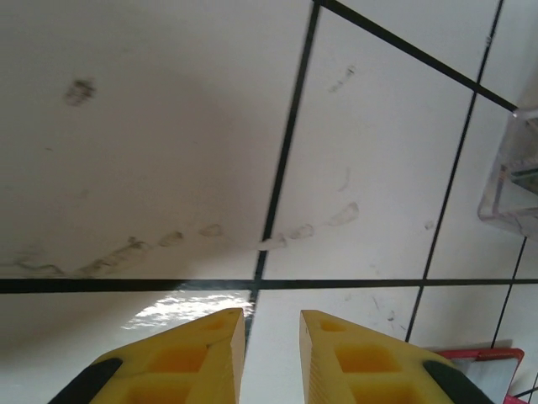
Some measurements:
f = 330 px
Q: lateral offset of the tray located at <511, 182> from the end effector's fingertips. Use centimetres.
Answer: 13.2 cm right to line up with the tray located at <511, 182>.
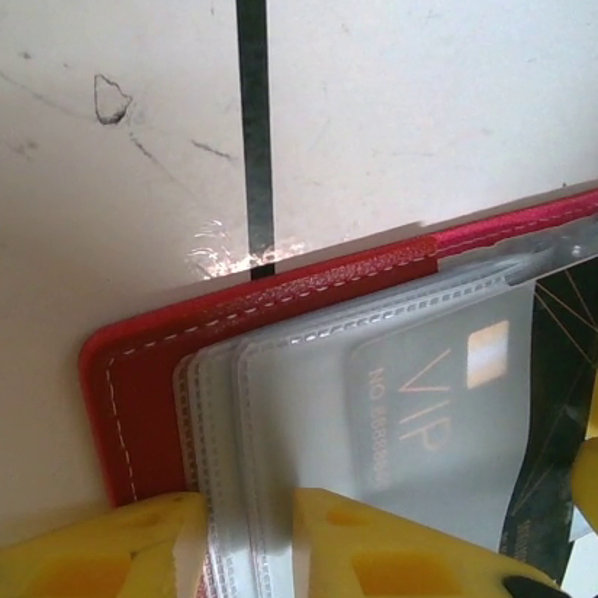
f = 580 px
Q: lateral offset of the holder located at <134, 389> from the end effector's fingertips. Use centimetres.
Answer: 1.5 cm left to line up with the holder located at <134, 389>.
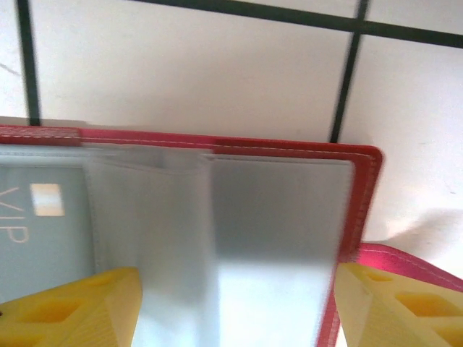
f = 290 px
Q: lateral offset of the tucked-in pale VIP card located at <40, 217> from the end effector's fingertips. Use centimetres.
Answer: 6.6 cm left to line up with the tucked-in pale VIP card located at <40, 217>.
